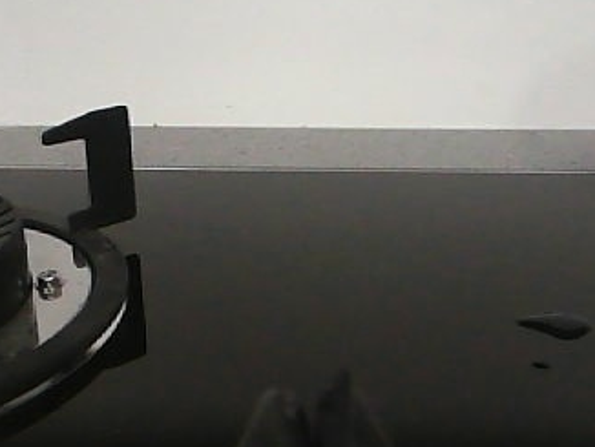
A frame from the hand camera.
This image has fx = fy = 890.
Prompt: Which one's nearer, the spot at (90, 55) or the spot at (369, 416)?
Response: the spot at (369, 416)

Prompt: Which one's nearer, the spot at (327, 84) or the spot at (17, 395)?
Response: the spot at (17, 395)

Prompt: Depth to the spot at (300, 95), please.
Response: 55.4 centimetres

